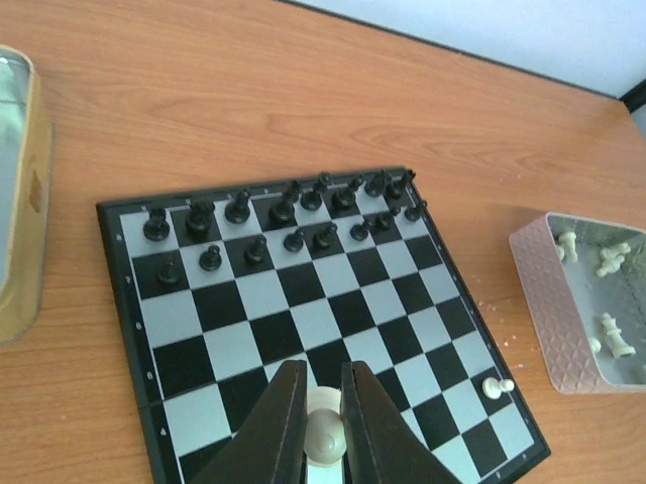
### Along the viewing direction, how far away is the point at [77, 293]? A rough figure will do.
25 centimeters

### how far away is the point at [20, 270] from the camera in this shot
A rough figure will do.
21 centimeters

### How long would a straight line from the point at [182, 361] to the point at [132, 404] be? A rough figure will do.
4 centimeters

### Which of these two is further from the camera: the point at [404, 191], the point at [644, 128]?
the point at [644, 128]

